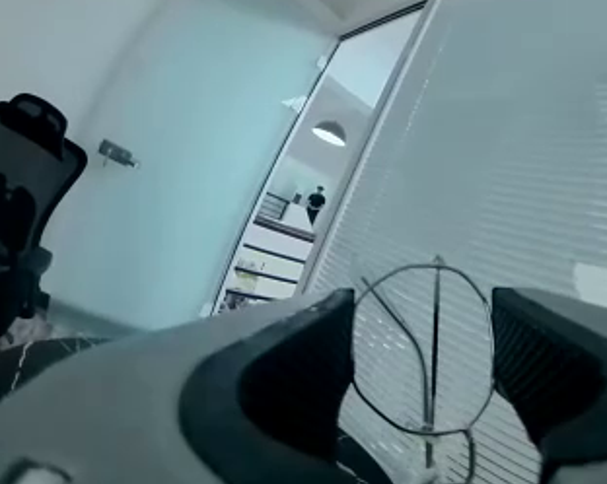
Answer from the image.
Question: What depth does the camera see the spot at (x=425, y=389) at?
Answer: about 583 mm

Question: How far does the camera sit from the spot at (x=244, y=257)?
Answer: about 2535 mm

Question: Which is the more distant of the spot at (x=549, y=43) and the spot at (x=483, y=14)?
Answer: the spot at (x=483, y=14)

Question: depth of the spot at (x=298, y=263)
Answer: about 2719 mm

Question: Which one is more distant from the lens: the spot at (x=302, y=321) or the spot at (x=226, y=34)?
Answer: the spot at (x=226, y=34)

Question: How far apart, point to point, are the spot at (x=244, y=257) and the spot at (x=425, y=389)?
Answer: about 2080 mm

